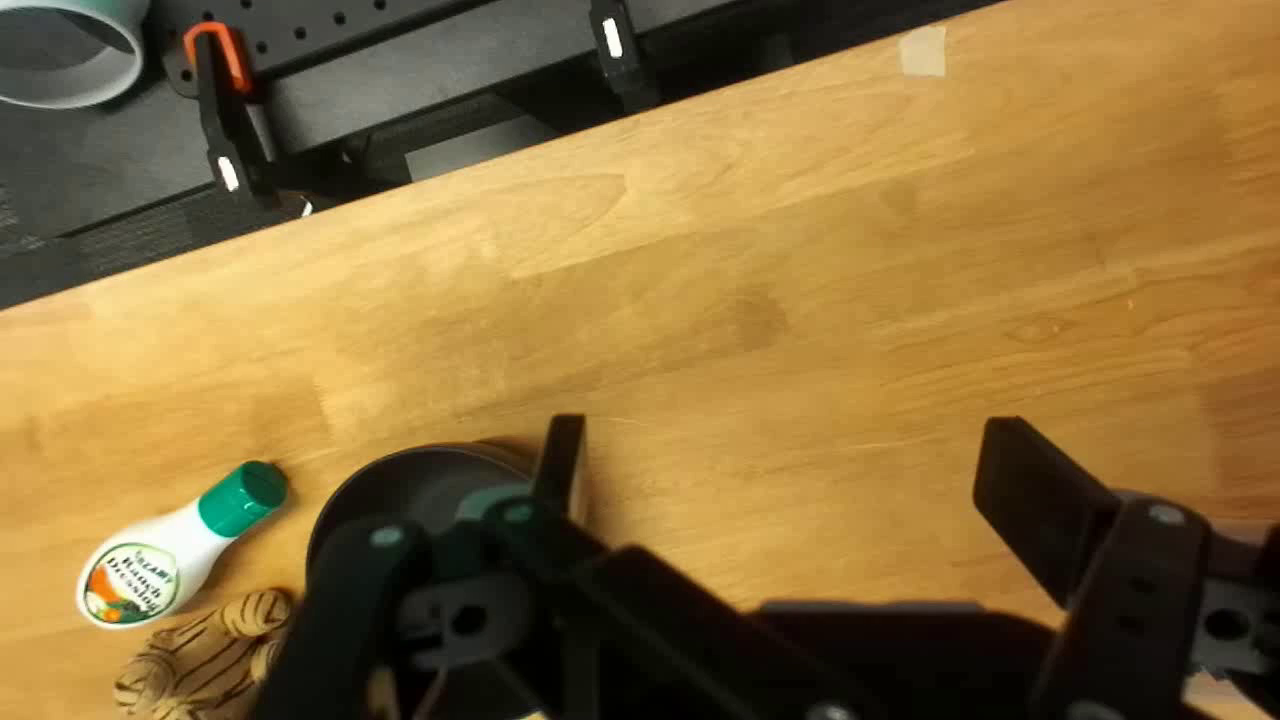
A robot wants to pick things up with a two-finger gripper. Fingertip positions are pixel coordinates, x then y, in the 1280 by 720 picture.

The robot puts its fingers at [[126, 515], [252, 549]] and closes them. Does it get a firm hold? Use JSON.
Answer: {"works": true}

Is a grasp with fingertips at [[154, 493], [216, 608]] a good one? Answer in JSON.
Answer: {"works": false, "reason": "blocked"}

